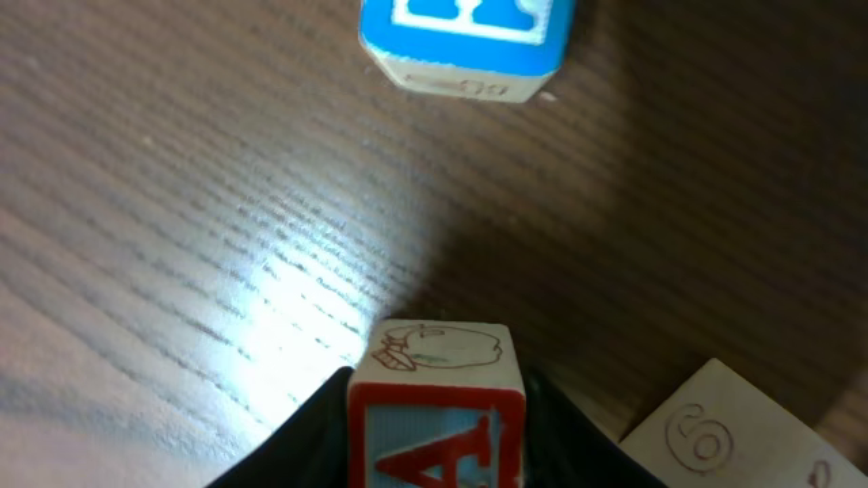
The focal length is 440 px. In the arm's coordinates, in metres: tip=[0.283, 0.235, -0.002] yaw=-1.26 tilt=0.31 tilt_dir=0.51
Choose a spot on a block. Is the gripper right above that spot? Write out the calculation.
Block: at (436, 392)
Going straight down, the gripper lands at: (429, 403)
Error right in the image ≈ 0.002 m
Error up in the image ≈ 0.013 m
Image right, in the arm's axes = (cos(yaw), sin(yaw)) = (cos(-1.26), sin(-1.26)) = (0.306, -0.952)
Image up, in the arm's axes = (-sin(yaw), cos(yaw)) = (0.952, 0.306)
Move = error right · image right + error up · image up = 0.002 · (0.306, -0.952) + 0.013 · (0.952, 0.306) = (0.013, 0.002) m
Goal = tip + move = (0.283, 0.235) + (0.013, 0.002) = (0.296, 0.237) m
Length of the move = √(0.013² + 0.002²) = 0.013 m
Lined up (within 0.02 m)? 0.013 < 0.02, so yes
